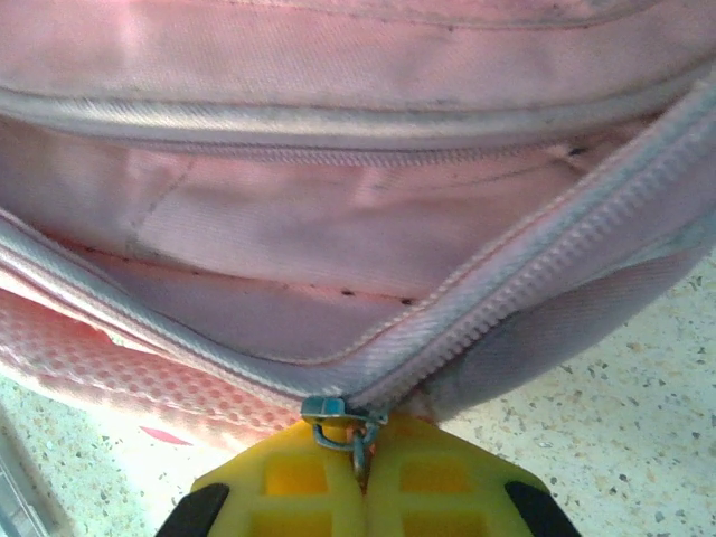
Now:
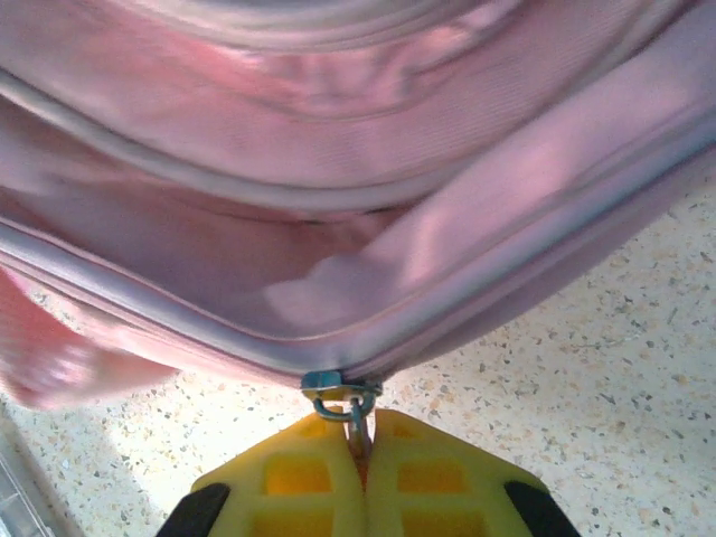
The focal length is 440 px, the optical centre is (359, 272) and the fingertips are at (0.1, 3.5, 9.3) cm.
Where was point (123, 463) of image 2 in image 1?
[103, 443]
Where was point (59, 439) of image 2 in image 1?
[44, 421]
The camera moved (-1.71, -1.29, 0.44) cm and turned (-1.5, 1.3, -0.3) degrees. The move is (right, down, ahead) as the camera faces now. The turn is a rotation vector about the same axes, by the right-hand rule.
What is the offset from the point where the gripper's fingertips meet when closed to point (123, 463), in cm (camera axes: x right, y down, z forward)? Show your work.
Same point in image 1: (103, 443)
Lens distortion: small
Without the rotation = (103, 443) rotated by (1.5, -1.3, 0.3) degrees = (91, 431)
Shift in x = 91 − 123 = -32 px
Pixels from centre = 91 − 359 = -268 px
Depth = (focal length × move right − pixels from centre × move ahead) ÷ shift = (440 × (-1.71) − (-268) × 0.44) ÷ (-32) = (-752.4 − (-117.92)) ÷ (-32) = -634.48 ÷ (-32) = 19.8 cm
Right of the camera ≈ -10.8 cm
Down from the camera ≈ 8.7 cm
Offset = (right, down, depth) − fingertips = (-10.8, 8.7, 19.8) − (0.1, 3.5, 9.3) = (-10.9, 5.2, 10.5) cm
If I closed now, would that point be between the fingertips? no
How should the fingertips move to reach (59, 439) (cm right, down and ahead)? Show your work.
Same point in image 1: (44, 421)
Lens distortion: small
Without the rotation = (44, 421) rotated by (1.5, -1.3, 0.3) degrees = (31, 409)
Shift in y = 409 − 439 = -30 px
Pixels from centre = 409 − 272 = 137 px
Depth = (focal length × move down − pixels from centre × move ahead) ÷ shift = (440 × (-1.29) − 137 × 0.44) ÷ (-30) = (-567.6 − 60.28) ÷ (-30) = -627.88 ÷ (-30) = 20.9 cm
Right of the camera ≈ -14.5 cm
Down from the camera ≈ 8.0 cm
Offset = (right, down, depth) − fingertips = (-14.5, 8.0, 20.9) − (0.1, 3.5, 9.3) = (-14.6, 4.5, 11.6) cm
If I closed now, would that point be between the fingertips? no
